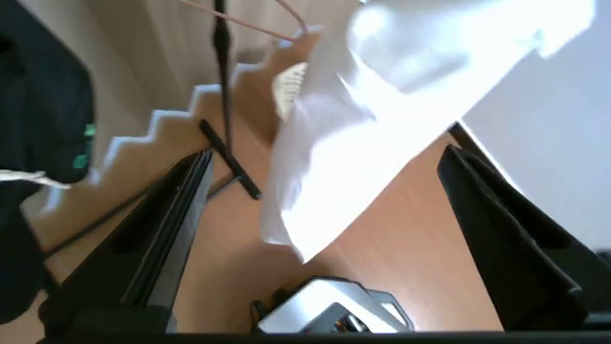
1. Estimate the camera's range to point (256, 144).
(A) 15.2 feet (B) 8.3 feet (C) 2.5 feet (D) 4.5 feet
D
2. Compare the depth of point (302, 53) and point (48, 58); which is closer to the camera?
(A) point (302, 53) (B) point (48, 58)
B
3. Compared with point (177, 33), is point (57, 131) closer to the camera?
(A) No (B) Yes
B
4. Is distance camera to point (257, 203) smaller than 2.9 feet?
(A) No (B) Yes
A
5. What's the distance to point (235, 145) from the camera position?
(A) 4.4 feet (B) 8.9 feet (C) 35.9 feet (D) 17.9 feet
A
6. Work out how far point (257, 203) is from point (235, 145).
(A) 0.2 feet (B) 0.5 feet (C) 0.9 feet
C
